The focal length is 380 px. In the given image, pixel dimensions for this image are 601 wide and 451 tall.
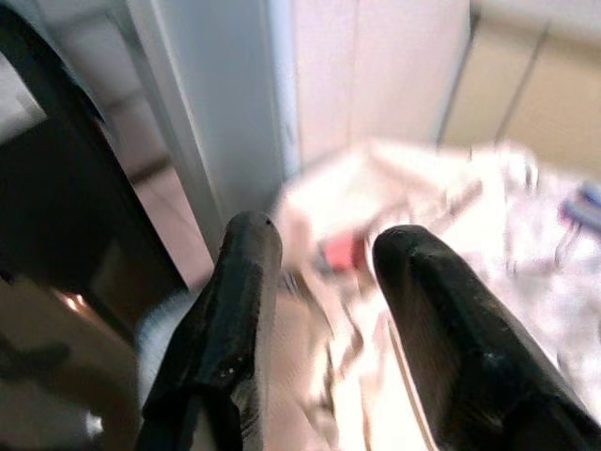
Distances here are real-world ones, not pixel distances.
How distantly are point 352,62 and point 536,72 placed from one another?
19.7 centimetres

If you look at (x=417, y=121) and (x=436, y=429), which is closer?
(x=436, y=429)

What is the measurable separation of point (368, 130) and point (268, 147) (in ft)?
0.26

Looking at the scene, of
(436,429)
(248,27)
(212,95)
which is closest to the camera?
(436,429)

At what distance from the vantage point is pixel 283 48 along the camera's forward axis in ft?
0.70

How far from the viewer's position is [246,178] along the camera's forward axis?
1.124 ft

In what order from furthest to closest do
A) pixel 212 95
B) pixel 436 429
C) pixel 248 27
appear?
pixel 212 95 → pixel 248 27 → pixel 436 429

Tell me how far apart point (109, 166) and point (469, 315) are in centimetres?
39.3

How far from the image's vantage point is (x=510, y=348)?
0.06 meters

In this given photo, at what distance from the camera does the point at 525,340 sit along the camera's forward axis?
0.06 m

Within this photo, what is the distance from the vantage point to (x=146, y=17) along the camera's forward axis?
0.27 meters

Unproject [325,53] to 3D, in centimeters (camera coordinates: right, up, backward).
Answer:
(1.4, 9.8, -22.3)

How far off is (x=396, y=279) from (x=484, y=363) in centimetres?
2.4

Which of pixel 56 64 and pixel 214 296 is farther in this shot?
pixel 56 64

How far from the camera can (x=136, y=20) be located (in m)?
0.28

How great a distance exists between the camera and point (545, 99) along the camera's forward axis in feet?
1.11

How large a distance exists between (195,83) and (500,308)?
29.6 centimetres

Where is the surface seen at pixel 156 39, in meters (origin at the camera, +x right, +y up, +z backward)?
(-0.109, 0.136, -0.286)

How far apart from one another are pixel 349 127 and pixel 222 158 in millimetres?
134

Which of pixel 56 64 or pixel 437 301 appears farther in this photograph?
pixel 56 64

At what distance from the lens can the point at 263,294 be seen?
6.9cm

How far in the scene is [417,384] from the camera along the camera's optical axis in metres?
0.07

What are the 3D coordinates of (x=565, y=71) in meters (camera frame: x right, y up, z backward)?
(0.219, 0.123, -0.314)
